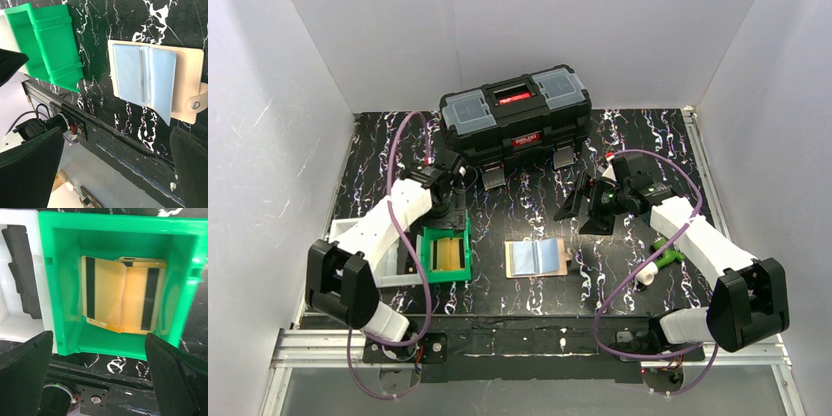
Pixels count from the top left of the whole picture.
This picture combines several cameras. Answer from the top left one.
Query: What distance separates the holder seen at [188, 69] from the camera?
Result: roughly 22.5 centimeters
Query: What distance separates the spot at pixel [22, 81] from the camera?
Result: roughly 80.6 centimeters
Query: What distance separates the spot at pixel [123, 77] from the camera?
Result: roughly 31.1 centimeters
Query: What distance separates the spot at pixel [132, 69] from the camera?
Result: roughly 28.7 centimeters
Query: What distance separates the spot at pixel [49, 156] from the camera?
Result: roughly 11.9 centimeters
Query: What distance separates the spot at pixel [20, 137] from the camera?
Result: roughly 51.1 centimeters
